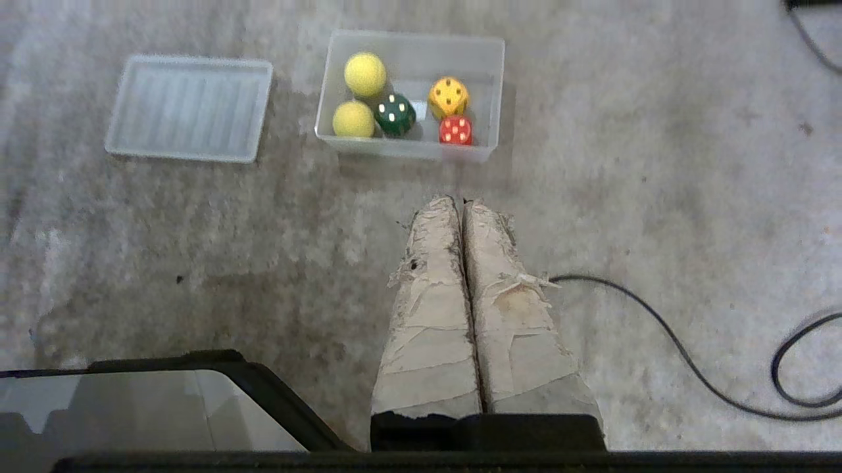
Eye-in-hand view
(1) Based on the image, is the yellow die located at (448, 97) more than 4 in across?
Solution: no
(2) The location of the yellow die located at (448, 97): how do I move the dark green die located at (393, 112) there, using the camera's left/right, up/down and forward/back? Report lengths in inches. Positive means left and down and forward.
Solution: -3.3, -0.9, 0.0
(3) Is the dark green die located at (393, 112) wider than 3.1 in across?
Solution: no
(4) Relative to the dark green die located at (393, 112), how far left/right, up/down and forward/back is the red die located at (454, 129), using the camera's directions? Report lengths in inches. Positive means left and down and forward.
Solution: -3.6, 1.1, -0.4
